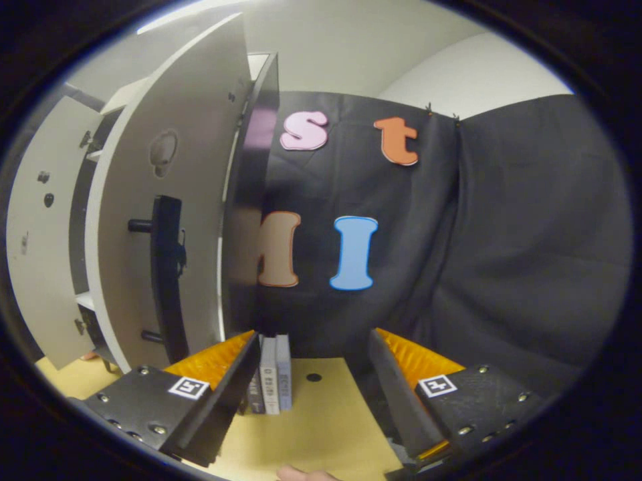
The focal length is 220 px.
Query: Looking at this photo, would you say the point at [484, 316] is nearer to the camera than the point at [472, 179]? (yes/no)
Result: yes
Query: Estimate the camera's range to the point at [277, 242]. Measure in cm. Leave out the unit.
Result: 81.0
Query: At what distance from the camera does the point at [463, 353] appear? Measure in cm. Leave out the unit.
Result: 58.4
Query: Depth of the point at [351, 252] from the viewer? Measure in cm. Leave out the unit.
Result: 81.5
